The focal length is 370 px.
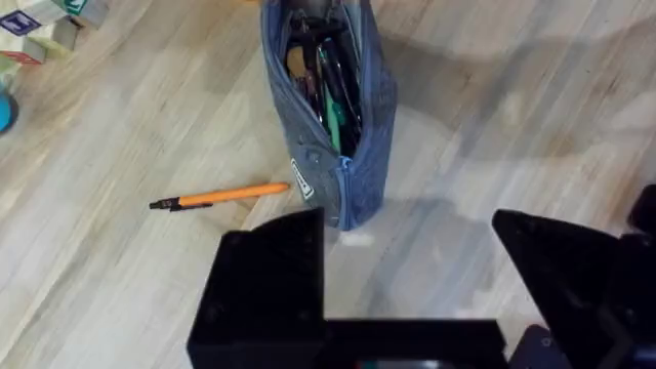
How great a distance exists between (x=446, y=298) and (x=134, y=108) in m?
0.383

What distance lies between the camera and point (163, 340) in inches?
14.81

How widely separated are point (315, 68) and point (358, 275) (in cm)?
20.7

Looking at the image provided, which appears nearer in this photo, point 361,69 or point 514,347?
point 361,69

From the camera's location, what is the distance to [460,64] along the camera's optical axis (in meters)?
0.390

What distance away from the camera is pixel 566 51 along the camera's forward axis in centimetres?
38.4

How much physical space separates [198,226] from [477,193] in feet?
0.939

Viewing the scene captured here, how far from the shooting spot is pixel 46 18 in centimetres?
38.8

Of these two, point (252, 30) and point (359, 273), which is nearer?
point (359, 273)

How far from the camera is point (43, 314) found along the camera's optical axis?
0.388 meters

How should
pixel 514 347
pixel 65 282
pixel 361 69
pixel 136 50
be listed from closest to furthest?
pixel 361 69 < pixel 514 347 < pixel 65 282 < pixel 136 50

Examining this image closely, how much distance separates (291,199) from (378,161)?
10.8 cm

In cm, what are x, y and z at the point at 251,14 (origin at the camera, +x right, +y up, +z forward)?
(-8.1, 19.2, 41.3)

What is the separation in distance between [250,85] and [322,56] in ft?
0.300

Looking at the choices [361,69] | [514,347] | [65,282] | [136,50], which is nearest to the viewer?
[361,69]

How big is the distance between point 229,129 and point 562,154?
1.119 feet

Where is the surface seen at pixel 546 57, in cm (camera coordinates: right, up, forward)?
(22.9, 13.4, 38.5)

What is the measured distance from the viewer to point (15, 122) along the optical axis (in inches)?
16.44

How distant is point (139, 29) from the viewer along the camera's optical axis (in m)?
0.421

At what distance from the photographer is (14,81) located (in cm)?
42.4

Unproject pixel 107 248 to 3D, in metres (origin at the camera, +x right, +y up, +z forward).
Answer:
(-0.229, -0.063, 0.392)

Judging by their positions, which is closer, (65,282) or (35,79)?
(65,282)

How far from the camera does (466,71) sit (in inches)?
15.31
